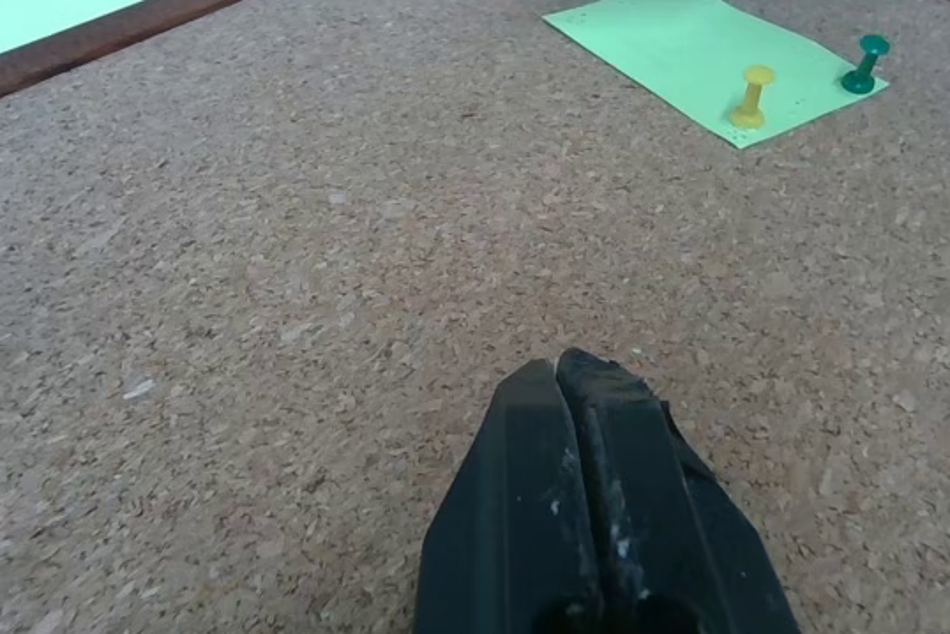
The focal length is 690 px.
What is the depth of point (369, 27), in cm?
18.8
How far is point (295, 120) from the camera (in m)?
0.157
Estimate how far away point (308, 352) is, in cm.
11.2
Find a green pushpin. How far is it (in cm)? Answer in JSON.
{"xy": [866, 66], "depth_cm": 16.2}
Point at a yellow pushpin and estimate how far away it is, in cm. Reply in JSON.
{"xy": [751, 92], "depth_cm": 15.1}
